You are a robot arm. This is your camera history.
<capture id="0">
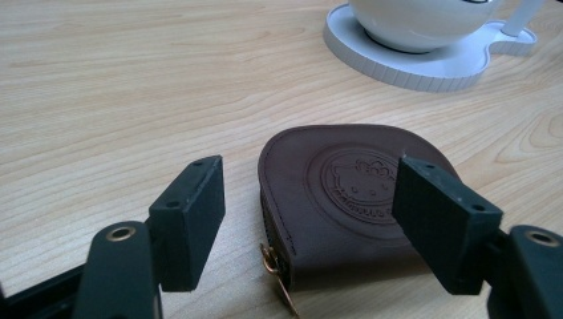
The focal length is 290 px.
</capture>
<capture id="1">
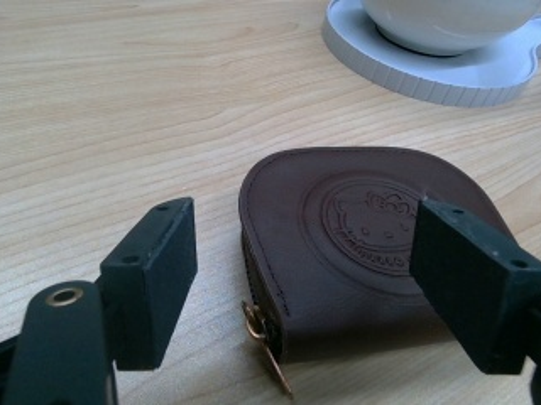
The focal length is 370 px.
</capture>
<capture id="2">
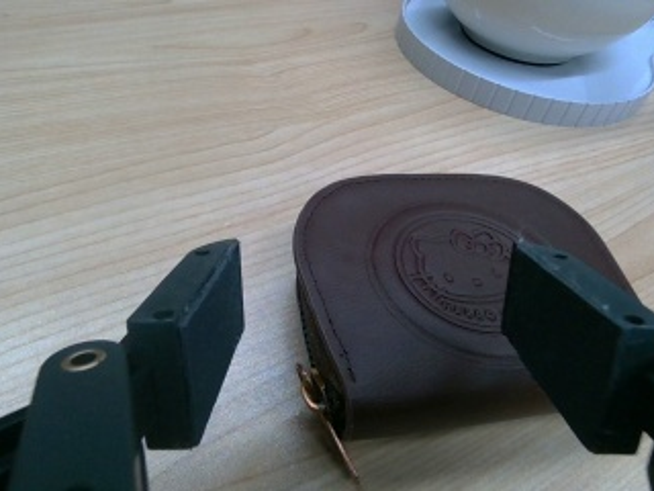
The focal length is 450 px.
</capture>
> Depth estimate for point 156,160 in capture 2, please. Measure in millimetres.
194 mm.
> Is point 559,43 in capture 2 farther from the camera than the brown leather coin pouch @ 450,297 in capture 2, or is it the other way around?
It would be point 559,43 in capture 2.
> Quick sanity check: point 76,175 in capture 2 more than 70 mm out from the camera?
Yes.
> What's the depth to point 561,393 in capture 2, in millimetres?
81 mm.
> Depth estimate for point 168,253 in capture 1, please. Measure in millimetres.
That's 80 mm.
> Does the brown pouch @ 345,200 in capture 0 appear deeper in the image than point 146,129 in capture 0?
No.
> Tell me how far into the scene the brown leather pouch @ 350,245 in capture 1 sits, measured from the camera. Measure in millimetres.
131 mm from the camera.
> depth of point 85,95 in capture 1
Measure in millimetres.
I'd say 213 mm.
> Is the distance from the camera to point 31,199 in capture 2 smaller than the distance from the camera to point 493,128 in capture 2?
Yes.
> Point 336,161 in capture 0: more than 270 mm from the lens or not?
No.
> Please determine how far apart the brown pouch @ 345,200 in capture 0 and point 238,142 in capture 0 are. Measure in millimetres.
Around 86 mm.
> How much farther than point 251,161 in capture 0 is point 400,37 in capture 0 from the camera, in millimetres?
My estimate is 71 mm.
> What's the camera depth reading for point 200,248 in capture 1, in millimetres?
About 157 mm from the camera.
